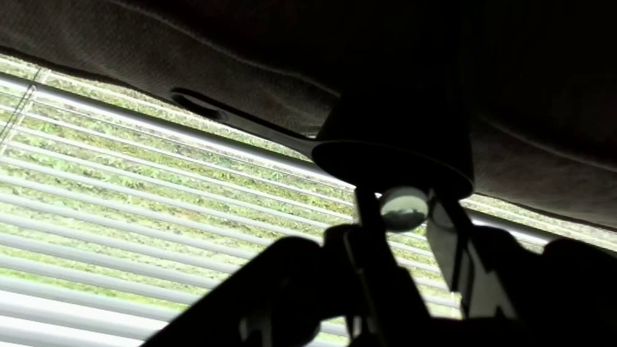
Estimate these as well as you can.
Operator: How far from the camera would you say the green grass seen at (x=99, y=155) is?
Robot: 49.4 cm
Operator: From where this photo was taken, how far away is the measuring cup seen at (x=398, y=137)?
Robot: 22.0 cm
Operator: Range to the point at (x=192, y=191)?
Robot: 51.8 cm
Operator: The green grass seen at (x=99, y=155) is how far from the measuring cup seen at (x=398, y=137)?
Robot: 38.4 cm
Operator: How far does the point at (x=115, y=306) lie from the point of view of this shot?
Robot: 44.5 cm
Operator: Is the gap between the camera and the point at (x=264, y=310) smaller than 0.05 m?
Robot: no
